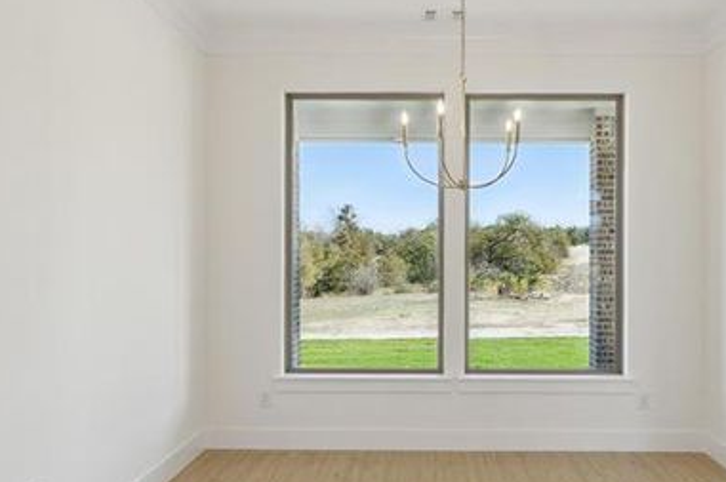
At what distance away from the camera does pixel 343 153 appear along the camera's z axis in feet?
20.1

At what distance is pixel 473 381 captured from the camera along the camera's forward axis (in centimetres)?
579

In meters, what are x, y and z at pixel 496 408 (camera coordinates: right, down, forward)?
(0.93, 1.15, 5.77)

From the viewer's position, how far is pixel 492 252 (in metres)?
6.00

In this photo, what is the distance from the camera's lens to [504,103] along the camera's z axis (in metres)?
6.00

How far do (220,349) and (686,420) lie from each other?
3.23 m

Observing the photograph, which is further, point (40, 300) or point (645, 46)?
point (645, 46)

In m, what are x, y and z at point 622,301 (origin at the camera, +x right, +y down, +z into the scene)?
(1.82, 0.43, 5.81)

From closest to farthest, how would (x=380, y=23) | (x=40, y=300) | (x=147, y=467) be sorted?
(x=40, y=300)
(x=147, y=467)
(x=380, y=23)

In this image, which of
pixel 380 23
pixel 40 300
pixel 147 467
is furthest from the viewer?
pixel 380 23

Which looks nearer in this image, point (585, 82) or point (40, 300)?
point (40, 300)

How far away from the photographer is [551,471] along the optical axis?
5.21 m

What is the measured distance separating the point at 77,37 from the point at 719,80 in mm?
3883

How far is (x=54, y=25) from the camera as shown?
371 cm

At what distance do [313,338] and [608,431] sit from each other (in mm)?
2158

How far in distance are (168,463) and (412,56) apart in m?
3.05

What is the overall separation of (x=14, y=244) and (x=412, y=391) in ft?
10.4

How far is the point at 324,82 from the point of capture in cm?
594

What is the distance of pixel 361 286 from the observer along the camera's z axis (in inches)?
241

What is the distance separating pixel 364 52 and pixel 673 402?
3193 millimetres

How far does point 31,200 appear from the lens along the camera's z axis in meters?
3.49

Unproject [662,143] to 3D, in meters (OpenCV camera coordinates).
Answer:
(2.06, -0.66, 5.70)

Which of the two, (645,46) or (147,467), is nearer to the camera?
(147,467)
